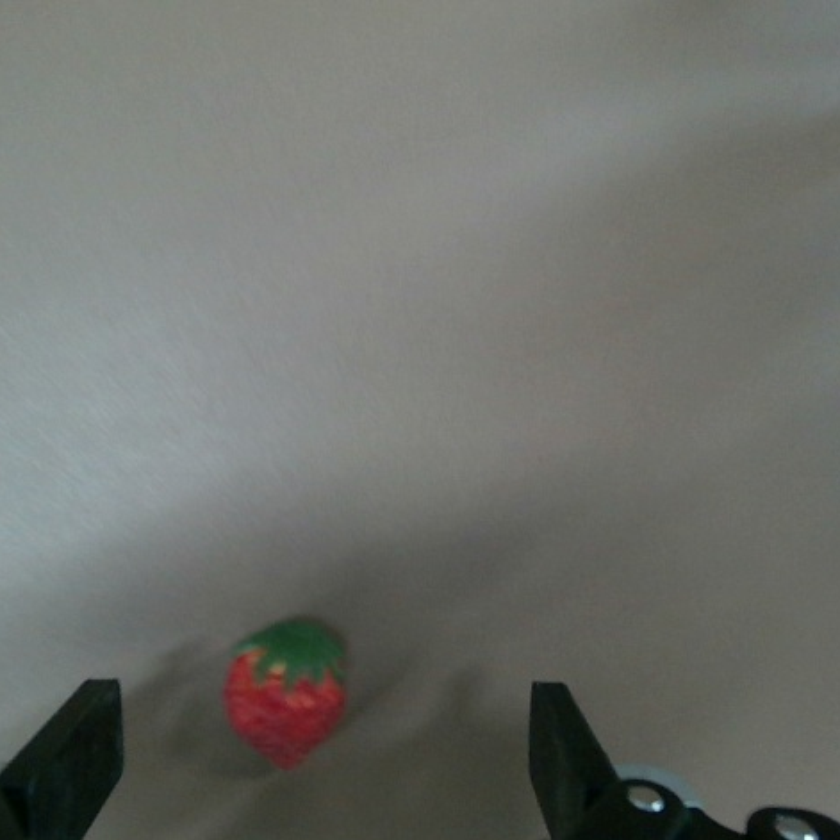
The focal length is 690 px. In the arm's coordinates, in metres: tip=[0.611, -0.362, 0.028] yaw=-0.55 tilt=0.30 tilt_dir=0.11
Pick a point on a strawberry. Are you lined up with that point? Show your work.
Strawberry: at (284, 694)
Going straight down, the gripper lands at: (320, 685)
Gap right in the image ≈ -0.010 m
Gap up in the image ≈ -0.001 m
Image right, in the arm's axes = (cos(yaw), sin(yaw)) = (cos(-0.55), sin(-0.55)) = (0.853, -0.523)
Image up, in the arm's axes = (-sin(yaw), cos(yaw)) = (0.523, 0.853)
Move = gap right × image right + gap up × image up = -0.010 × (0.853, -0.523) + (-0.001) × (0.523, 0.853) = (-0.009, 0.004) m
Target = tip + move = (0.611, -0.362) + (-0.009, 0.004) = (0.602, -0.358) m
Distance to move = √((-0.009)² + 0.004²) = 0.010 m
Lined up (within 0.02 m)? 0.010 < 0.02, so yes
